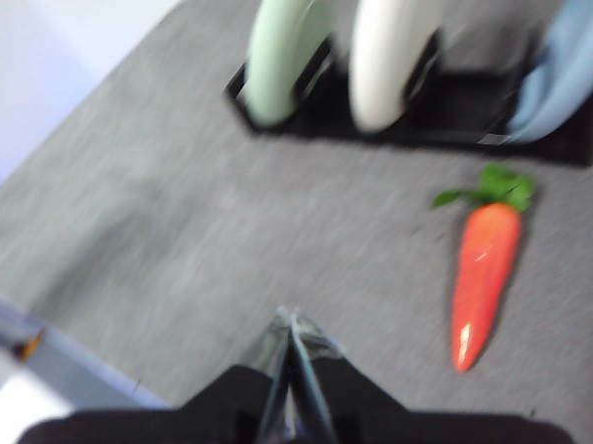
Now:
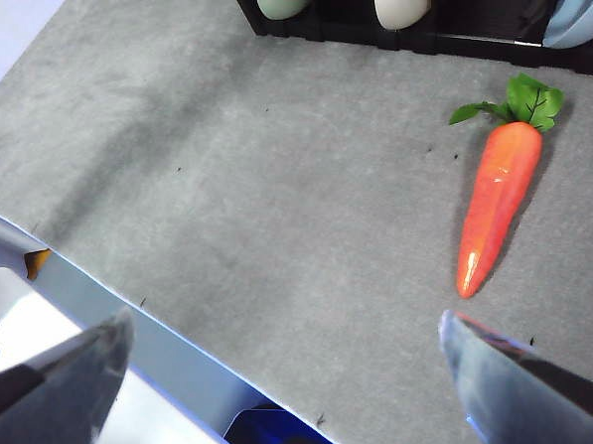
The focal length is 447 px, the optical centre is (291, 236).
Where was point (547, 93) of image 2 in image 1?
[520, 179]
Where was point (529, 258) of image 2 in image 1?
[520, 330]
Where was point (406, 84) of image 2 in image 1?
[390, 174]
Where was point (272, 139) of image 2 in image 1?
[268, 224]
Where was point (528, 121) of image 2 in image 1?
[505, 203]
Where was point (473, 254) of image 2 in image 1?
[466, 328]
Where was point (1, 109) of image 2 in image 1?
[5, 202]
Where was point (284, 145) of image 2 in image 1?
[279, 229]
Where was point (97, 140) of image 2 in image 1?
[98, 229]
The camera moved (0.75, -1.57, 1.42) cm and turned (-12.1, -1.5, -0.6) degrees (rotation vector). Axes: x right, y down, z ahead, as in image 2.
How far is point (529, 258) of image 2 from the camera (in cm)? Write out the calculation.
In image 1: (520, 330)
Lens distortion: small
Corrected for the turn = (520, 330) rotated by (12.1, 1.5, 0.6) degrees = (529, 237)
Shift in y = 237 - 258 = -21 px
Pixels from centre = 237 - 236 = 1 px
Depth = (focal length * move down - pixels from centre * move ahead) / shift = (447 * (-1.57) - 1 * 1.42) / (-21) = (-701.79 - 1.42) / (-21) = -703.21 / (-21) = 33.5 cm
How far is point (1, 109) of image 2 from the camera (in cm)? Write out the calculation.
In image 1: (5, 202)
Lens distortion: small
Corrected for the turn = (5, 202) rotated by (12.1, 1.5, 0.6) degrees = (11, 102)
Shift in x = 11 - 1 = 10 px
Pixels from centre = 11 - 291 = -280 px
Depth = (focal length * move right - pixels from centre * move ahead) / shift = (447 * 0.75 - (-280) * 1.42) / 10 = (335.25 - (-397.6)) / 10 = 732.85 / 10 = 73.3 cm
